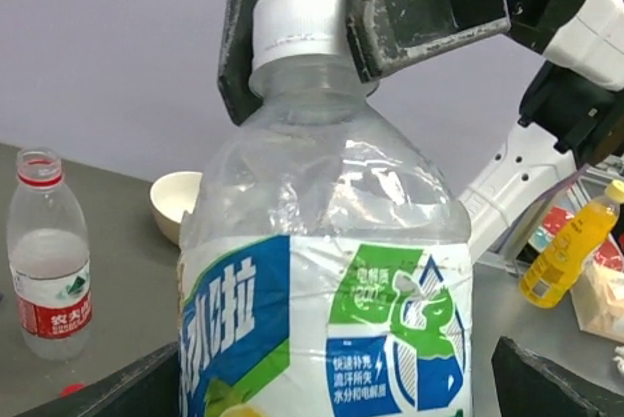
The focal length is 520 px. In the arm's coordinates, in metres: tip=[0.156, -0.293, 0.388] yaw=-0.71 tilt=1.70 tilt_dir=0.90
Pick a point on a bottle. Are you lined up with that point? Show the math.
Bottle: at (45, 228)
Spot straight below the gripper: (341, 352)
Offset right in the picture ≈ -0.198 m
Offset up in the picture ≈ 0.237 m
Picture right, in the arm's axes = (cos(yaw), sin(yaw)) = (cos(-0.71), sin(-0.71)) = (0.758, -0.652)
Picture up, in the arm's axes = (-sin(yaw), cos(yaw)) = (0.652, 0.758)
Move = offset right × picture right + offset up × picture up = -0.198 × (0.758, -0.652) + 0.237 × (0.652, 0.758) = (0.004, 0.309) m
New position = tip + move = (0.156, -0.293) + (0.004, 0.309) = (0.160, 0.016) m
Distance to move = √(0.004² + 0.309²) = 0.309 m
Lined up (within 0.02 m)? 0.309 ≥ 0.02, so no
